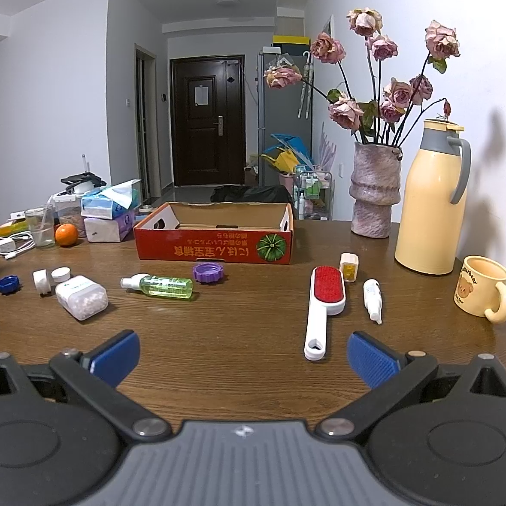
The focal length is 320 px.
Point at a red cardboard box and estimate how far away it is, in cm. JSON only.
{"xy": [214, 231], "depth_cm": 64.0}
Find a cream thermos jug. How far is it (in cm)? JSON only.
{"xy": [433, 206], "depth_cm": 55.1}
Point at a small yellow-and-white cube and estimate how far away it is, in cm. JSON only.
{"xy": [349, 266], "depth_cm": 57.1}
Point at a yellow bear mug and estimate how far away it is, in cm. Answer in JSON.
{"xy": [483, 292], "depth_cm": 43.3}
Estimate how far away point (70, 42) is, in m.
2.320
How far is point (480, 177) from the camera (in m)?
0.638
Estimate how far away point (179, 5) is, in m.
3.250
